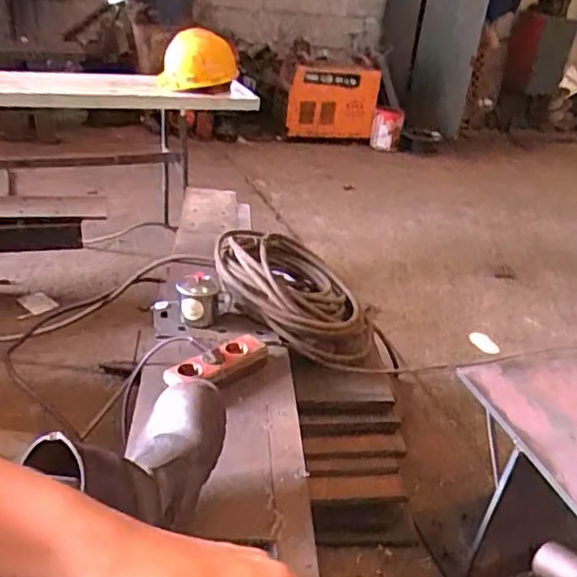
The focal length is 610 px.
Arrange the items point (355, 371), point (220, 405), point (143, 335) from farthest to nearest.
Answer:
point (143, 335) → point (355, 371) → point (220, 405)

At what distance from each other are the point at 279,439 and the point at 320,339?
37.1cm

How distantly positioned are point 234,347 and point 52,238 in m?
1.02

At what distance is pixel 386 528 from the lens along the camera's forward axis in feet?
4.04

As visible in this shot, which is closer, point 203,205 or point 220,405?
point 220,405

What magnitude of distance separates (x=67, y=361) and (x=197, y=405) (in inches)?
41.41

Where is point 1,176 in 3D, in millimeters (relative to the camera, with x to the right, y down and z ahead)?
(-1035, -402, 2253)

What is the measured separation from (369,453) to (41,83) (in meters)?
1.75

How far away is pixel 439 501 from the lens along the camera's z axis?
1409mm

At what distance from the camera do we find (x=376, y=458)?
1.21 metres

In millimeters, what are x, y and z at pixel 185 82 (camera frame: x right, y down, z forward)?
(-382, -764, 2306)

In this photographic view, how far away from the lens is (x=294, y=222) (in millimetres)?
2850

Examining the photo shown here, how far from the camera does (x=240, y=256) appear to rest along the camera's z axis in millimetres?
1315

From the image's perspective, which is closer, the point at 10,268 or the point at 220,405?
the point at 220,405

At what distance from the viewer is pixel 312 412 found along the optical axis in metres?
1.22

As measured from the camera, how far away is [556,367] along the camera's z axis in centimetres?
114.3

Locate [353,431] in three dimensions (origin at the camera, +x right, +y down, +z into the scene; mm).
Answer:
(133, 293, 1225)

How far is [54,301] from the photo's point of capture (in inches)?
80.32

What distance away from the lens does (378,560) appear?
1.22 metres

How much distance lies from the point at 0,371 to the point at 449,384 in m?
1.25

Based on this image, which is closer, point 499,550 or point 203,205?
point 499,550

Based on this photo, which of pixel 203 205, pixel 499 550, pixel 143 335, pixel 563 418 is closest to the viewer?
pixel 563 418

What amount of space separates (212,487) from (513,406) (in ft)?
1.71
